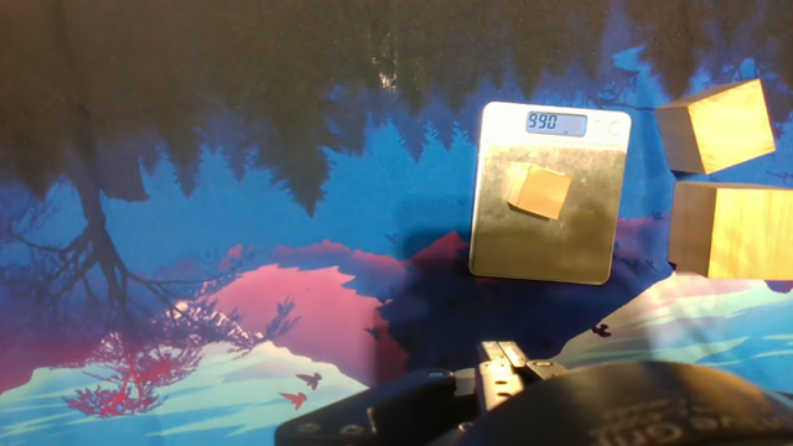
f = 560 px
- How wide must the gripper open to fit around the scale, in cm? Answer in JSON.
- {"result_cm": 10}
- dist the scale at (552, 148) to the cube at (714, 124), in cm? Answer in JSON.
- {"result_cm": 10}
